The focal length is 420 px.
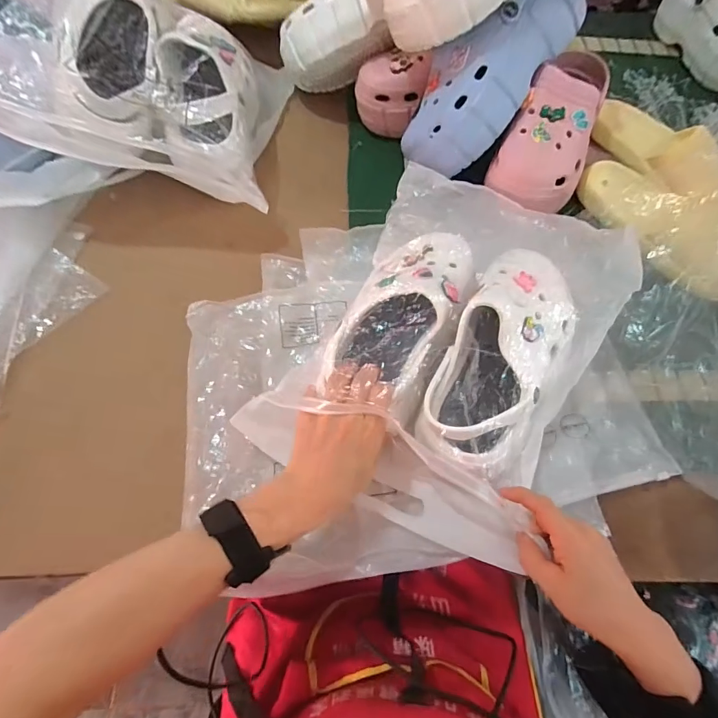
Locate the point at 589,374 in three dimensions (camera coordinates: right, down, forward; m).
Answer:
(0.260, 0.020, 0.452)

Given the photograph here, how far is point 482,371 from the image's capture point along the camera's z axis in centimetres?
34.8

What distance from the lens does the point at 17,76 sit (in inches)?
19.46

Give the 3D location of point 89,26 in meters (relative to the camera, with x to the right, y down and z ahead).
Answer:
(-0.278, -0.341, 0.519)

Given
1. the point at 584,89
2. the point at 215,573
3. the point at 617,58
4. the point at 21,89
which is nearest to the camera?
the point at 215,573

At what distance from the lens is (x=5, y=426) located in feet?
1.50

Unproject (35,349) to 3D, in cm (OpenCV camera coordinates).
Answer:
(-35.2, -0.4, 50.3)

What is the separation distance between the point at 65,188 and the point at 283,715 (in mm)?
664

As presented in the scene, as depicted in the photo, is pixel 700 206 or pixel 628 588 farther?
pixel 700 206

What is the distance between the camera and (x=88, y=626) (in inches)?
9.19

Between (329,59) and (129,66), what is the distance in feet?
0.83

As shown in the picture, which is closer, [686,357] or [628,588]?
[628,588]

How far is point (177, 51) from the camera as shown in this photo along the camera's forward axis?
584 mm

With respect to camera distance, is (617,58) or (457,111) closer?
(457,111)

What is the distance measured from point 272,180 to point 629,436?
1.881ft

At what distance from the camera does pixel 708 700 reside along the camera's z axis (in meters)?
0.24

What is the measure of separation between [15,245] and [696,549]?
32.71 inches

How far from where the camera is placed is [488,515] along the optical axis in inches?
13.92

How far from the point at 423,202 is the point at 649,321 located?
0.952 ft

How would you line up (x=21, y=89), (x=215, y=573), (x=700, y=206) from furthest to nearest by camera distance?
1. (x=21, y=89)
2. (x=700, y=206)
3. (x=215, y=573)

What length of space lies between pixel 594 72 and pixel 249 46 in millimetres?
486

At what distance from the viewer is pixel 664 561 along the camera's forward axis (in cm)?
37.5

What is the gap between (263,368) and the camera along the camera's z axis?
0.48 m
